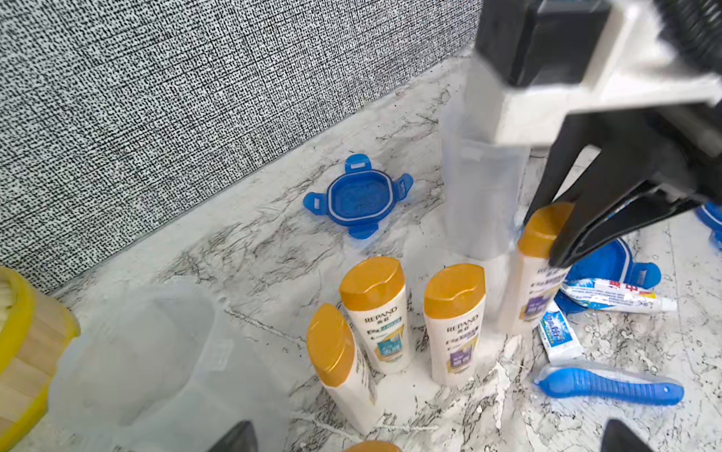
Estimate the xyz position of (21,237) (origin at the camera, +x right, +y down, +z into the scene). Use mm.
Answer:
(-339, 10, 447)

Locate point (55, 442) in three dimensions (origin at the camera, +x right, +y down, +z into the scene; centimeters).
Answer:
(-22.8, 15.4, 33.3)

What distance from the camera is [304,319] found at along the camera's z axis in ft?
1.174

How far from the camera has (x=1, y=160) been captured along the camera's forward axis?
41.4 centimetres

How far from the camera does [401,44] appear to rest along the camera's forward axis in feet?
1.980

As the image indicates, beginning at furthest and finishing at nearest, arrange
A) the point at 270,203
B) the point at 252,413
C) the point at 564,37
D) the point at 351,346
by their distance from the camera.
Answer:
the point at 270,203, the point at 252,413, the point at 351,346, the point at 564,37

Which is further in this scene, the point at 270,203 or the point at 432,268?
the point at 270,203

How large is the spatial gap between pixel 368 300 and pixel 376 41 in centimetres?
45.4

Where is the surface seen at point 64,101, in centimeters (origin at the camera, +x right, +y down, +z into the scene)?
(-28.1, -11.3, 41.7)

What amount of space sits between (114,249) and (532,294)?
457mm

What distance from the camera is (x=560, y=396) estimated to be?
0.266m

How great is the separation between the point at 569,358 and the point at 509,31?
26.5 cm

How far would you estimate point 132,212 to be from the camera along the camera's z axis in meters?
0.486

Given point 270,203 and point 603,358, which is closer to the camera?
point 603,358

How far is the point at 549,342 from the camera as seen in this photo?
0.967ft

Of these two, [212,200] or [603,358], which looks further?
[212,200]

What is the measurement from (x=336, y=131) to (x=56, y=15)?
284 mm

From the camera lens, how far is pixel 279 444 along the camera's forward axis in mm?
294

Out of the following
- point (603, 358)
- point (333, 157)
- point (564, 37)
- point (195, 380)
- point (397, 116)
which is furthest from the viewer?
point (397, 116)

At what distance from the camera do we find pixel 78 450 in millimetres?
325

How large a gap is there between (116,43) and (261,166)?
0.582 feet

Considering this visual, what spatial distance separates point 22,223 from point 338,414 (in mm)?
379

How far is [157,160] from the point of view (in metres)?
0.481
